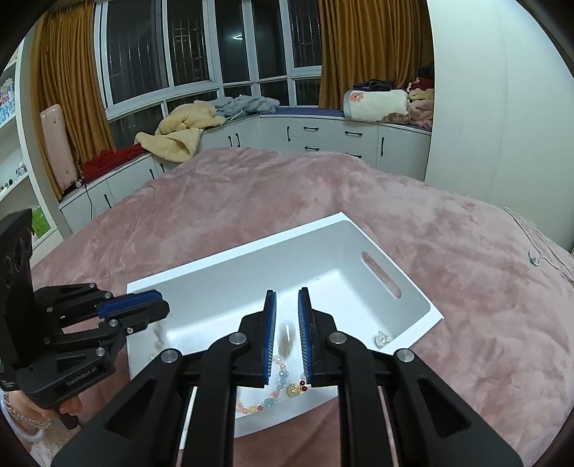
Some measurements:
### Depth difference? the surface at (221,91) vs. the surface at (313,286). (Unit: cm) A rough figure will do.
Around 162 cm.

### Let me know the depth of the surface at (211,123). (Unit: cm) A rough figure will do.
Around 142 cm.

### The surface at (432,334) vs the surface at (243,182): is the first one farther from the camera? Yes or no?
No.

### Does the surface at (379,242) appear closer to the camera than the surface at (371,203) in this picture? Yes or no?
Yes.

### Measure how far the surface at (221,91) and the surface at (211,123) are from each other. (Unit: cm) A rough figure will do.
Around 93 cm.

